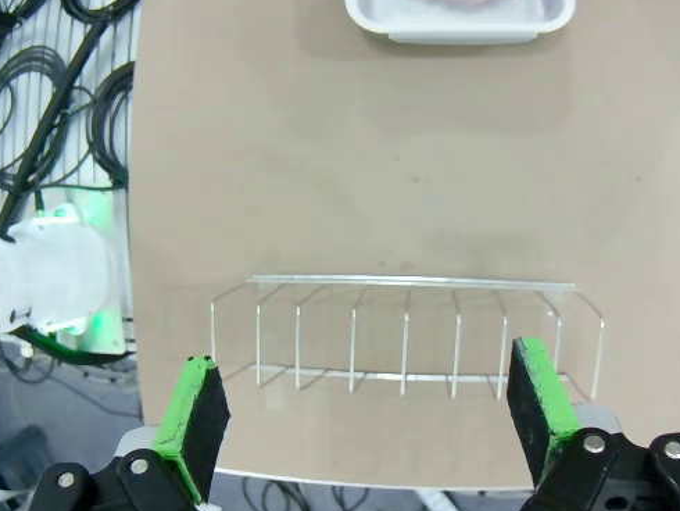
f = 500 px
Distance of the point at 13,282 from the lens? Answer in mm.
I'd estimate 493 mm.
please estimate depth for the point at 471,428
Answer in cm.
Somewhere near 45.0 cm.
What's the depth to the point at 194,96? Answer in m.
I'd estimate 0.478 m.
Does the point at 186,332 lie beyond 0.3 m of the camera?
Yes.
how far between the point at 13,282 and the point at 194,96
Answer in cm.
Roughly 29.6 cm in a straight line.
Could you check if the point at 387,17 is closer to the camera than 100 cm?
Yes.
